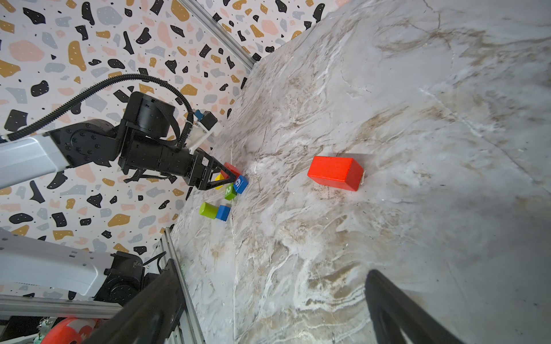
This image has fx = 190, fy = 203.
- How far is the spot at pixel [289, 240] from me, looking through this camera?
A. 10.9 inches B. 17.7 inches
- A
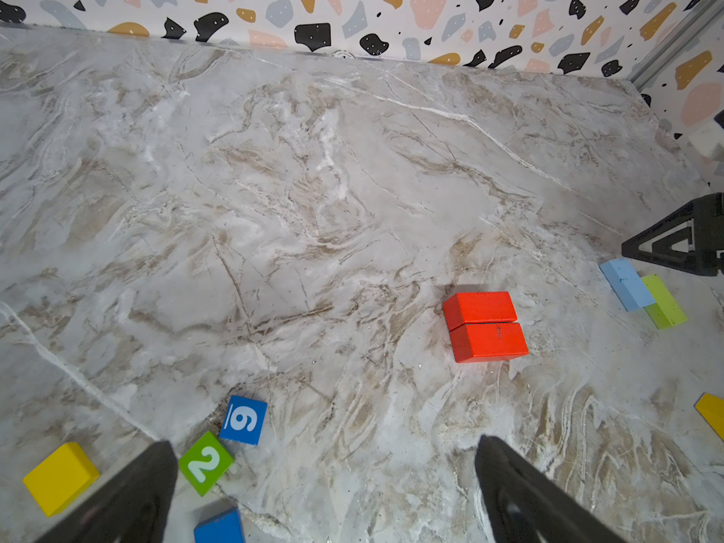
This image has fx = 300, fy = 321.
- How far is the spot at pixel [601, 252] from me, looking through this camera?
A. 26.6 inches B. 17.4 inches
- B
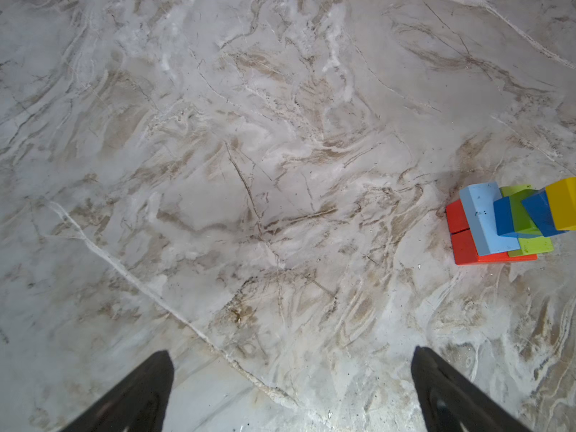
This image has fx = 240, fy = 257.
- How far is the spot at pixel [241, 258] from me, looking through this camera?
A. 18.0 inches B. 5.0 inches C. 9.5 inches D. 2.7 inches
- C
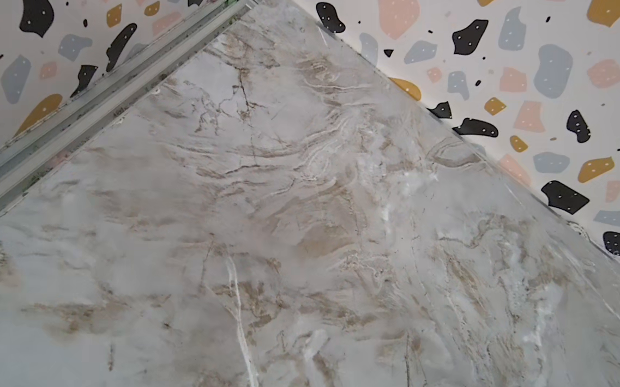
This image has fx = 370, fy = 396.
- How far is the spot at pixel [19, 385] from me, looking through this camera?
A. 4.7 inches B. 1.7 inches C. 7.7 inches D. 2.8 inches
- C
